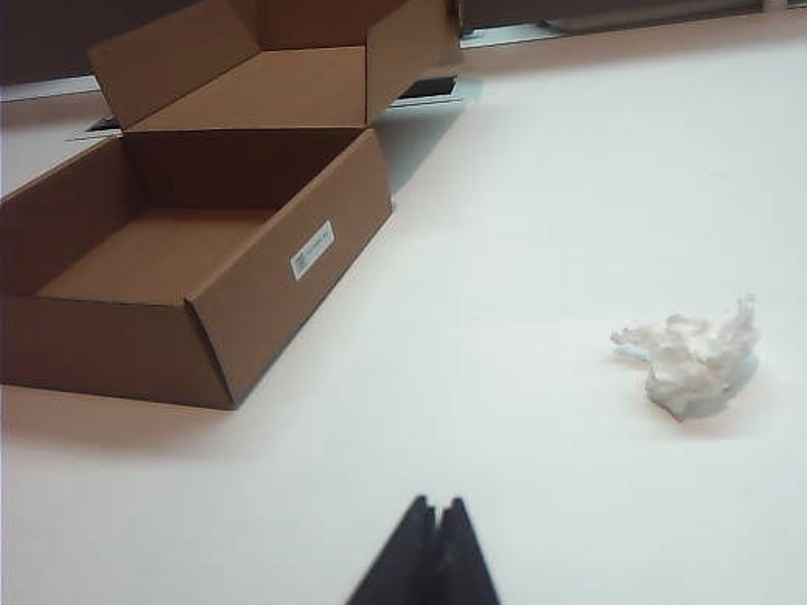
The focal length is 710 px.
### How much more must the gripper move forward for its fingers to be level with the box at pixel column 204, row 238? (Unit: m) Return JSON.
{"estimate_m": 0.338}

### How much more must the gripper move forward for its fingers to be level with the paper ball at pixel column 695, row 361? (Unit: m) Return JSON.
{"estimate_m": 0.171}

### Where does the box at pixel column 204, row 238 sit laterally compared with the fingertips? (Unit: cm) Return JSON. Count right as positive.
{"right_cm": -19.8}

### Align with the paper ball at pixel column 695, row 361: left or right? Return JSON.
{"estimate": "right"}

